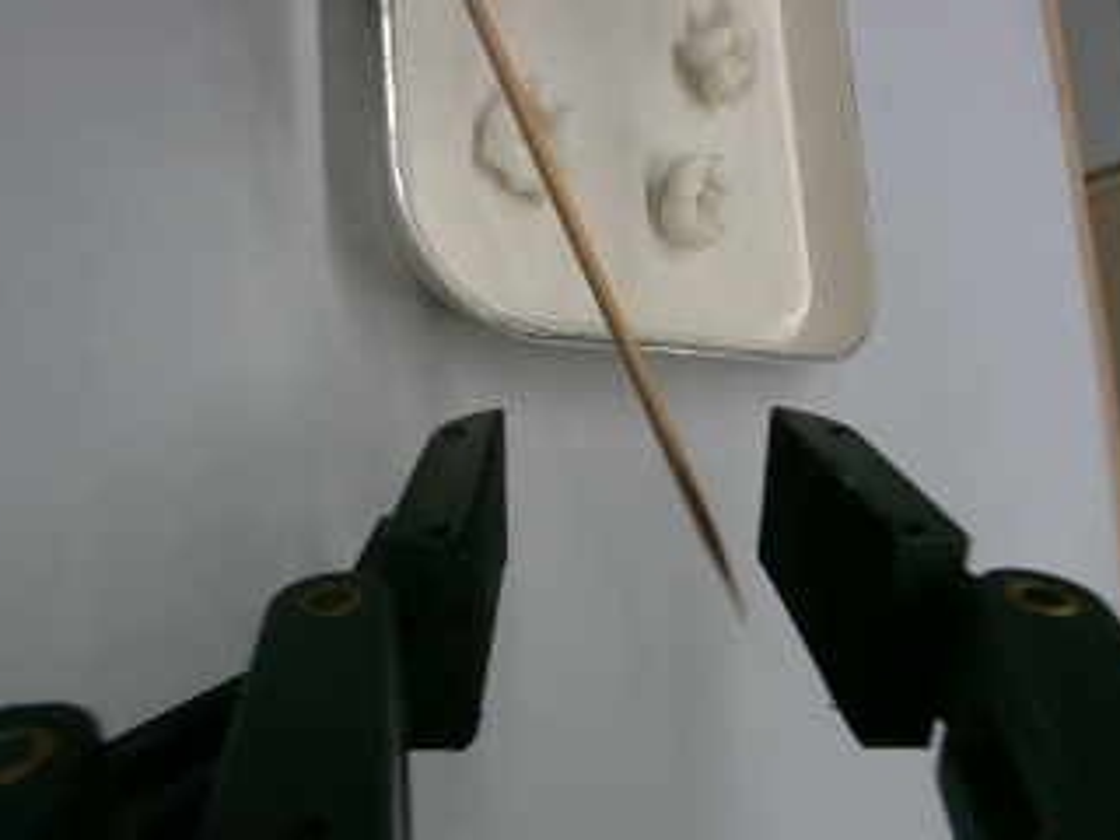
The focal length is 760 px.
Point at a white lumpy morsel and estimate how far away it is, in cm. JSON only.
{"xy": [698, 190], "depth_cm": 18.7}
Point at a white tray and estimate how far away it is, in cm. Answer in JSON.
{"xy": [764, 295], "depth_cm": 21.3}
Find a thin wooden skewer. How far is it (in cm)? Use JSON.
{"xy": [523, 106], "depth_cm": 15.7}
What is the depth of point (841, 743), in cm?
21.3
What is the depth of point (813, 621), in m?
0.087
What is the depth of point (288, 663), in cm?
6.0
